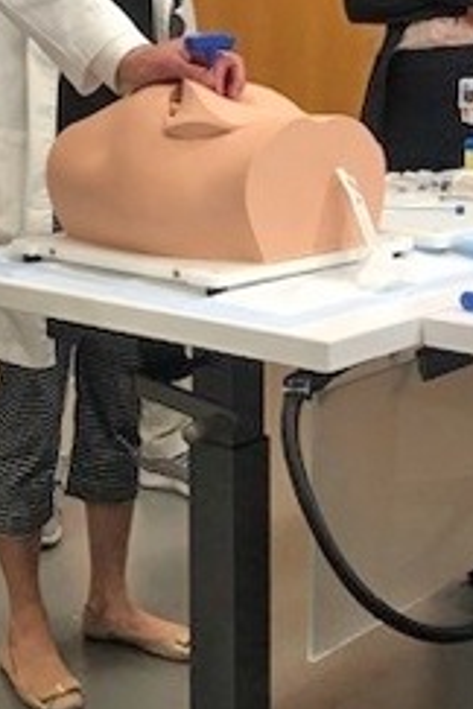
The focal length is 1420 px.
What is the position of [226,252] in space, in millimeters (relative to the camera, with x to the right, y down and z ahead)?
(-10, -100, 1386)

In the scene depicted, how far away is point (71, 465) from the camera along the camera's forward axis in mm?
2183

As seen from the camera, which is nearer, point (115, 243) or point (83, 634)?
point (115, 243)

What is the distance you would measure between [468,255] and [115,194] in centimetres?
37

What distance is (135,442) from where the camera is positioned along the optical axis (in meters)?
2.19

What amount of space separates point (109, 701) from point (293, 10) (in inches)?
101

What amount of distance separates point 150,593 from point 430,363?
1.26 m

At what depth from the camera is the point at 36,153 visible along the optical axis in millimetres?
1899

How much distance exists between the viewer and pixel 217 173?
4.51 ft

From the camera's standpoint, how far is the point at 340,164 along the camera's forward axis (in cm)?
143

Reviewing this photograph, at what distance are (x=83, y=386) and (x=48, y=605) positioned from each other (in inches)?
18.6

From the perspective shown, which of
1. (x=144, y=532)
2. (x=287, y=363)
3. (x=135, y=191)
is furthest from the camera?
(x=144, y=532)

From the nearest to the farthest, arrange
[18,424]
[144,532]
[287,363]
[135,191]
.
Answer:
[287,363]
[135,191]
[18,424]
[144,532]

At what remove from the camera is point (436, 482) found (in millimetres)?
1727

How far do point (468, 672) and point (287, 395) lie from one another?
108 centimetres

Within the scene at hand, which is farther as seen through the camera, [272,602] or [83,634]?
[83,634]

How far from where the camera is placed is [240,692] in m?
1.56

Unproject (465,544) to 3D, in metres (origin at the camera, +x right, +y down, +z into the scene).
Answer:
(0.28, 0.23, 1.83)

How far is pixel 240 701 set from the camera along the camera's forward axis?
5.14 feet

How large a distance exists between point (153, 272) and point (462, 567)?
26.6 inches

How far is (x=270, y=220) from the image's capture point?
1.37 meters

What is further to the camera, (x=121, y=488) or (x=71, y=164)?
(x=121, y=488)

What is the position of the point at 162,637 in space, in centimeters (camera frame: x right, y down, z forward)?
(-12, 43, 225)
